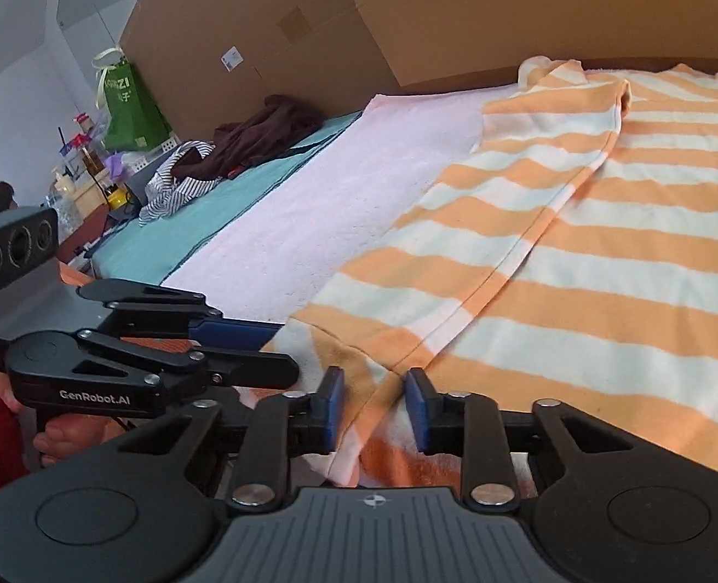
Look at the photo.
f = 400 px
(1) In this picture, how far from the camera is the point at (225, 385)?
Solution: 18.3 cm
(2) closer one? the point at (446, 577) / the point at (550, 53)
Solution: The point at (446, 577)
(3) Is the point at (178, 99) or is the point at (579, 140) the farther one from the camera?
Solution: The point at (178, 99)
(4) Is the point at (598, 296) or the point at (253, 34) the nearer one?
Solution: The point at (598, 296)
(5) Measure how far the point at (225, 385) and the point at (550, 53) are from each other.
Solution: 46.1 cm
